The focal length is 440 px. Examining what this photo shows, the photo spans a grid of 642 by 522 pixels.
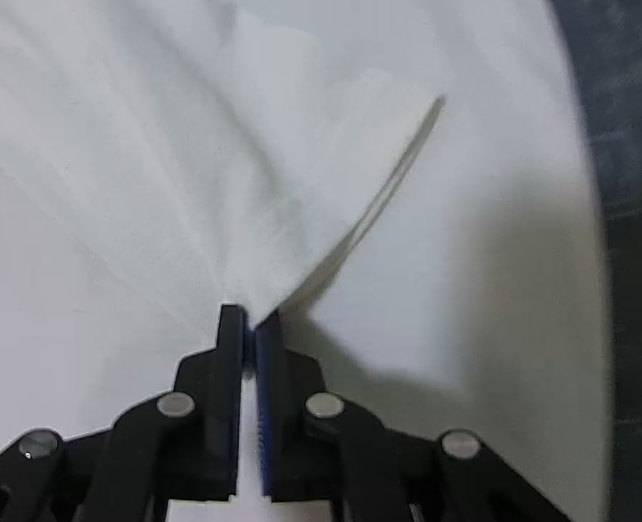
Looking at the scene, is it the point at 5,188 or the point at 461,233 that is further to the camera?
the point at 5,188

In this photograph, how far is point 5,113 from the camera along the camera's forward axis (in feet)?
0.51

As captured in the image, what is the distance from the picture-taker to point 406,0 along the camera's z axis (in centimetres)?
12.0

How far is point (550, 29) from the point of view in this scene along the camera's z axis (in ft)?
0.36

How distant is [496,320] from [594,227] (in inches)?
1.48

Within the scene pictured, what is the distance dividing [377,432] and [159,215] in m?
0.10

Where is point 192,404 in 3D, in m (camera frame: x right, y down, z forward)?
(-0.024, 0.029, 0.080)

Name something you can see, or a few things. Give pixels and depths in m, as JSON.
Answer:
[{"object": "white shirt", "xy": [176, 89], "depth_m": 0.131}]

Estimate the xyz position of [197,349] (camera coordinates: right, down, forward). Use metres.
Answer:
(-0.038, 0.029, 0.133)

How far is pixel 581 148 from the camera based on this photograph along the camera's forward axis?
0.10 metres

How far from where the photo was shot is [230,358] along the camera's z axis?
0.10m

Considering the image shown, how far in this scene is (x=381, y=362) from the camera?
117 mm

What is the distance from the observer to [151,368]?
0.14 meters

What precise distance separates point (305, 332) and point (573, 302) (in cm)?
7.5

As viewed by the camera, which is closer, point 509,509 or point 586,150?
point 509,509

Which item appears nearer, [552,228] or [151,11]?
[552,228]

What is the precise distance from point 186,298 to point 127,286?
0.090ft

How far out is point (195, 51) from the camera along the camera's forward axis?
13.4 cm
